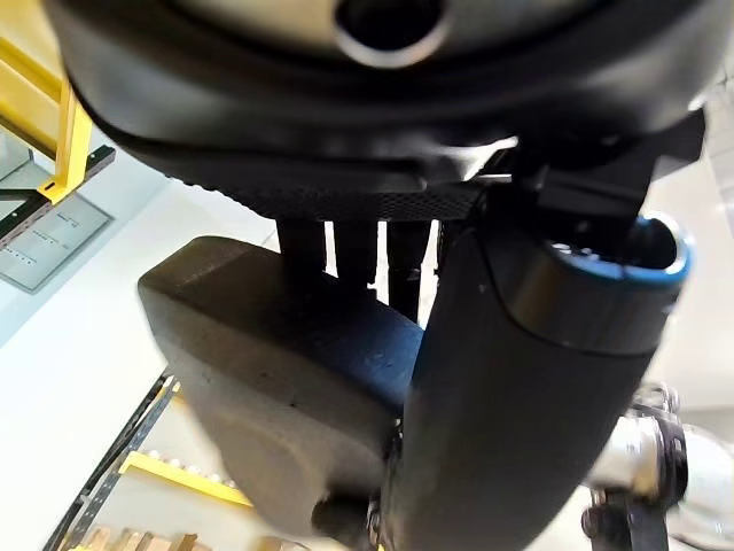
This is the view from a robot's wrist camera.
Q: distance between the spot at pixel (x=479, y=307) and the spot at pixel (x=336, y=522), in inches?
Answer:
5.1
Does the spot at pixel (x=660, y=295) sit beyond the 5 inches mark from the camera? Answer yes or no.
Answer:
no
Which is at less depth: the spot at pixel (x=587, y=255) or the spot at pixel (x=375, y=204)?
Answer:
spot at pixel (x=587, y=255)
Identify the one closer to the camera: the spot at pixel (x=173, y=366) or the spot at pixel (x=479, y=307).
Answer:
spot at pixel (x=479, y=307)
